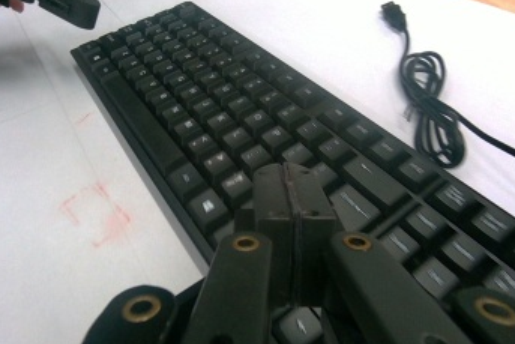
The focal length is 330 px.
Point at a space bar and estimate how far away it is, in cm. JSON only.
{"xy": [155, 140], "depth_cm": 20.4}
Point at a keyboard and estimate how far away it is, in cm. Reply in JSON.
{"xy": [218, 111], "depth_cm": 21.3}
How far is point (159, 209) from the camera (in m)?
0.193
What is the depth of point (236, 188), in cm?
17.3
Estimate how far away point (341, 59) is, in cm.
27.6
